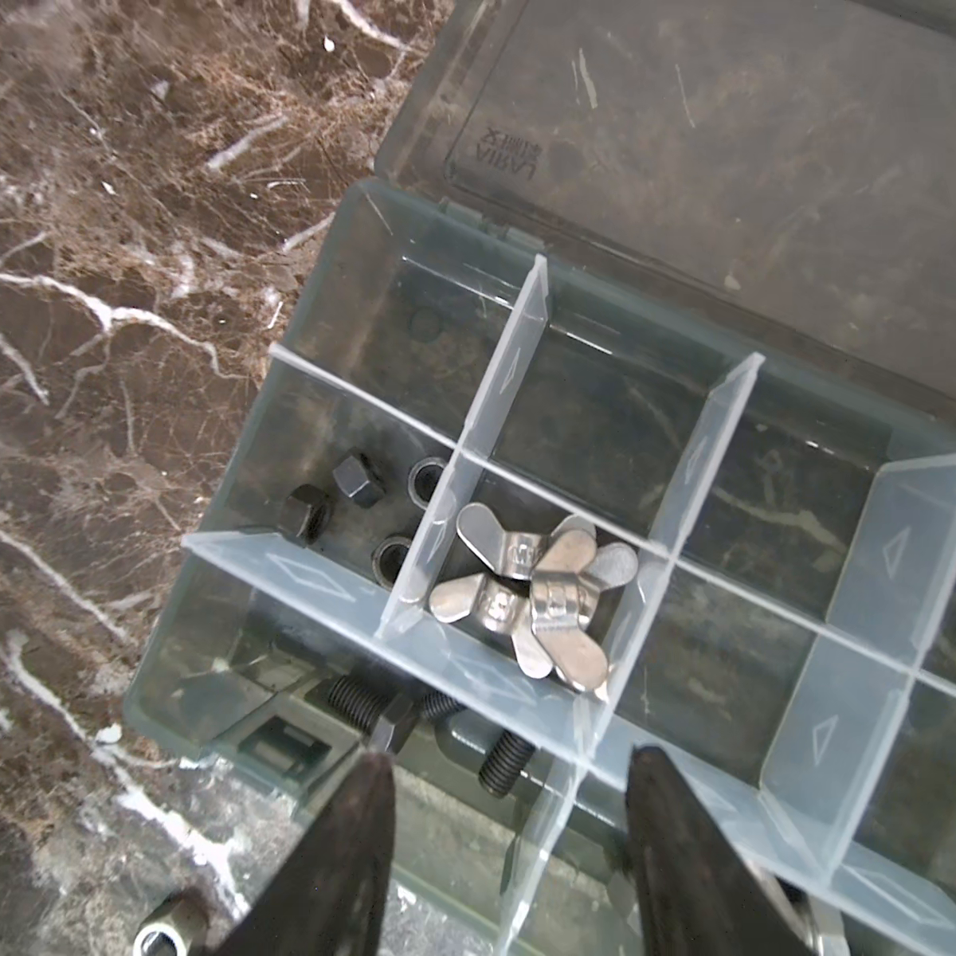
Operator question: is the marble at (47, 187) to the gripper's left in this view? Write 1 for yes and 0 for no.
1
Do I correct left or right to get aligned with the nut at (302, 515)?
left
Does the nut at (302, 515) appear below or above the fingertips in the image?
above
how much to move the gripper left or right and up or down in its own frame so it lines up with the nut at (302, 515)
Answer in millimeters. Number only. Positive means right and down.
[-79, 21]
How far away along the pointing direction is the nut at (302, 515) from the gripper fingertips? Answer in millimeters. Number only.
121
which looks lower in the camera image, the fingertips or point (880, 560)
the fingertips
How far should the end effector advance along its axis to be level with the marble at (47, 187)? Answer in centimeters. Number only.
22.9
